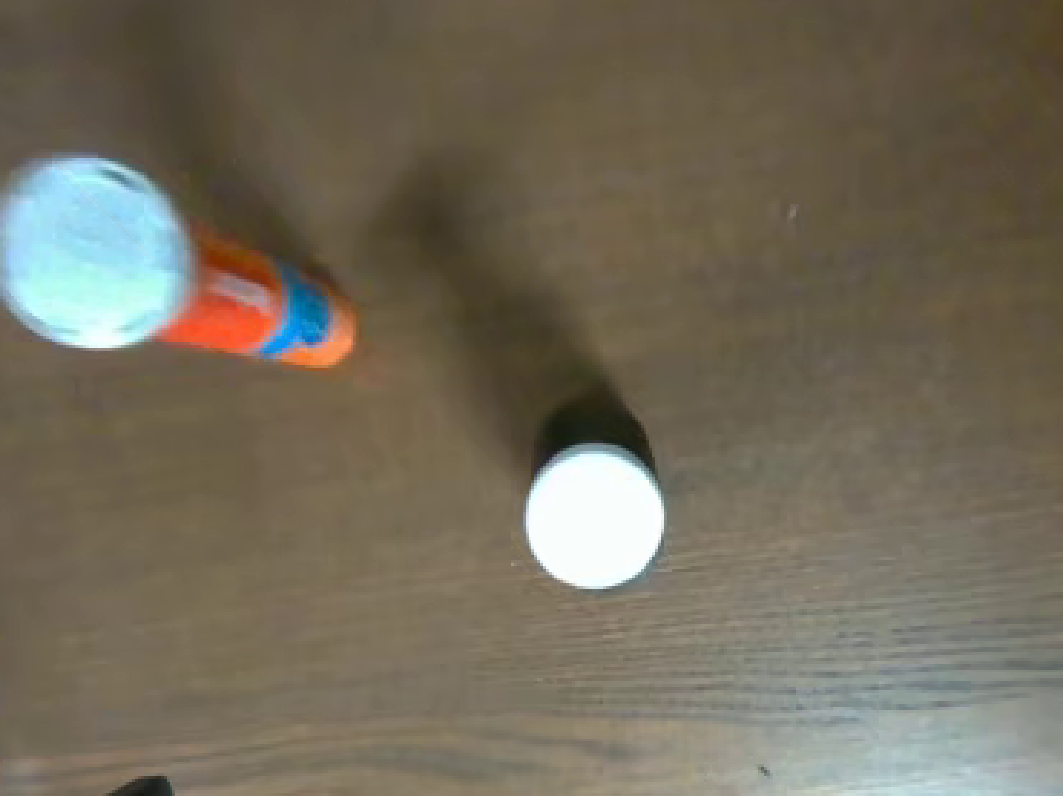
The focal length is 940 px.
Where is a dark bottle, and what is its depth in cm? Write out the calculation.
Location: (596, 512)
Edges: (524, 508), (657, 472)
Span in pixels = √((657 - 524)² + (508 - 472)²) = 138 px
Real span ≈ 3.0 cm
Distance = focal length × real span / span in pixels = 940 × 3.0 / 138 = 20.4 cm
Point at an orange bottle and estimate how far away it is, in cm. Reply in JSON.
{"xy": [179, 277], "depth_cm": 17.6}
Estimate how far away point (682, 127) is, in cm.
30.7
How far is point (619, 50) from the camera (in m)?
0.30
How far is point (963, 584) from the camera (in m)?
0.32
